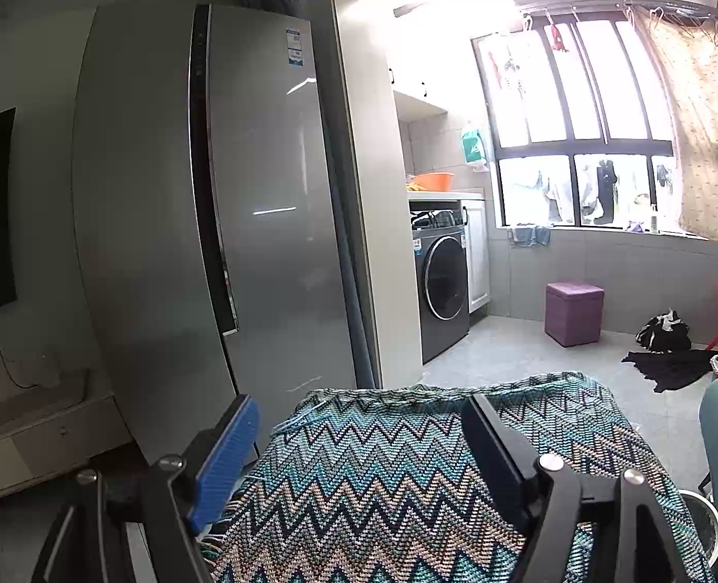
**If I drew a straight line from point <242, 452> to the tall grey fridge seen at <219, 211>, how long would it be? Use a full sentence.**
The 3D distance between point <242, 452> and the tall grey fridge seen at <219, 211> comes to 93 cm.

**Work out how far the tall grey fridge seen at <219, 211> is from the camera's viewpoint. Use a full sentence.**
Relative to the camera, the tall grey fridge seen at <219, 211> sits at a depth of 89 cm.

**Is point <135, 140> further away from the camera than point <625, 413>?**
no

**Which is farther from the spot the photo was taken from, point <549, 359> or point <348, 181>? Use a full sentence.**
In terms of distance to the camera, between point <549, 359> and point <348, 181> the larger belongs to point <549, 359>.

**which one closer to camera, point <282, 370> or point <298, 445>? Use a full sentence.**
Checking point <282, 370> against point <298, 445>, the one with less depth is point <298, 445>.

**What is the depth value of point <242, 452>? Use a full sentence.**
The camera sees point <242, 452> at a depth of 9 cm.

